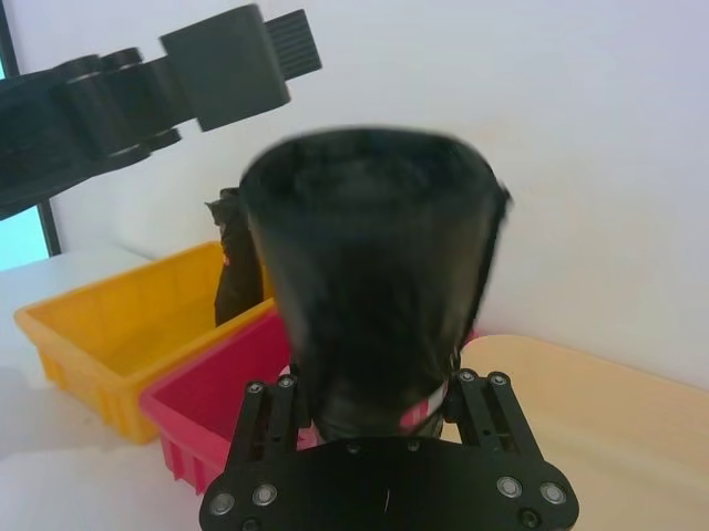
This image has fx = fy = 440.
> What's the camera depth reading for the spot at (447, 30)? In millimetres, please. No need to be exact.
about 341 mm
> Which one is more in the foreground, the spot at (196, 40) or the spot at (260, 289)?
the spot at (196, 40)
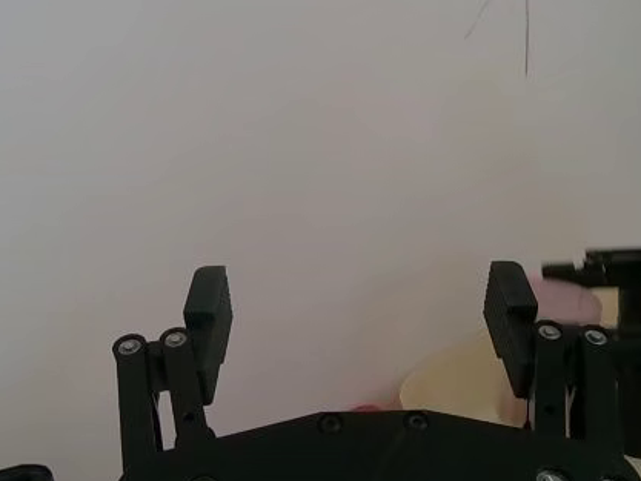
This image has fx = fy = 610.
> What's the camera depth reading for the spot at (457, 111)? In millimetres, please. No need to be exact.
about 499 mm
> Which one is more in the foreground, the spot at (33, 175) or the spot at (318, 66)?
the spot at (33, 175)
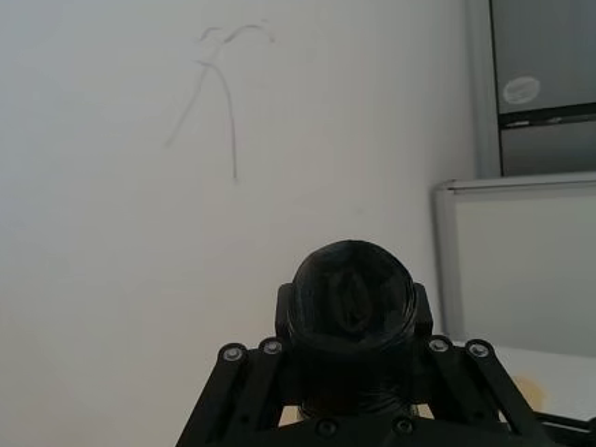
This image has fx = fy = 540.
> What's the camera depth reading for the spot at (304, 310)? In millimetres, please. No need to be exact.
about 156 mm
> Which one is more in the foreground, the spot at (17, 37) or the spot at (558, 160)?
the spot at (17, 37)
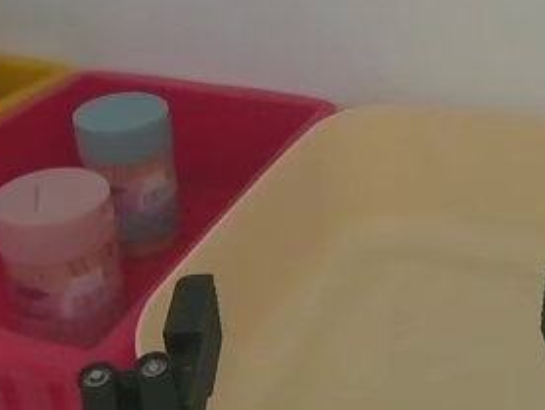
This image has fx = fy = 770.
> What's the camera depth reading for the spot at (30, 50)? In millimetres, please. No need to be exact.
about 539 mm
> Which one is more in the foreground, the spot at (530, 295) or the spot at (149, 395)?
the spot at (149, 395)
